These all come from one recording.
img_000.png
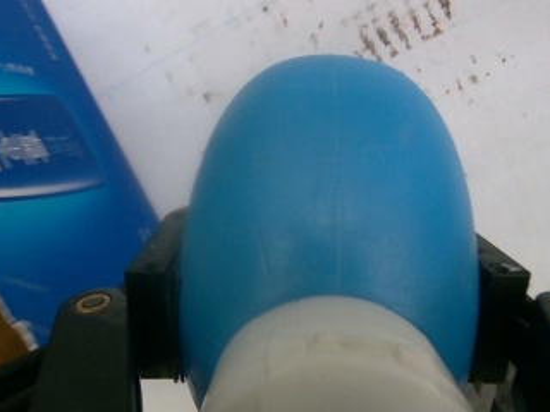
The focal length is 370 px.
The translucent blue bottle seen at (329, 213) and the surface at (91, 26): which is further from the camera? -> The surface at (91, 26)
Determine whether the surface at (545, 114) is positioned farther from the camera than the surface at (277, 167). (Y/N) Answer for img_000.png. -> Y
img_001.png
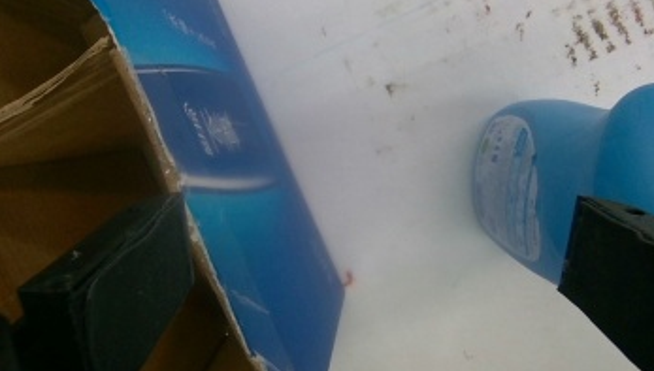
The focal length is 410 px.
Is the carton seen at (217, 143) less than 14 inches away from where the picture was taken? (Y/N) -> Y
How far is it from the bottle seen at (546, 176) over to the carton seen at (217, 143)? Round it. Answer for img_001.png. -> 5 inches
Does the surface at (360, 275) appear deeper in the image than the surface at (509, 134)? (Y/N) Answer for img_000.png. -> N
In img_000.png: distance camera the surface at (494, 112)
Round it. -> 11 inches
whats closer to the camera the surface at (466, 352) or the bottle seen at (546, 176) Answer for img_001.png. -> The bottle seen at (546, 176)
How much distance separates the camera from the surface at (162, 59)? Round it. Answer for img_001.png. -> 6 inches
